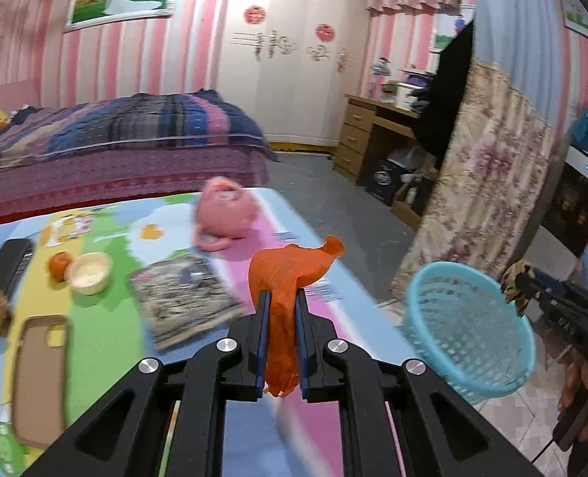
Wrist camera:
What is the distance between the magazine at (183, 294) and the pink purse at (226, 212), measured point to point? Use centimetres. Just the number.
12.2
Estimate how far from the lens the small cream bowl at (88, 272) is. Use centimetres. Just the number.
22.9
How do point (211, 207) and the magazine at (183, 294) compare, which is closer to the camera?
magazine at (183, 294)
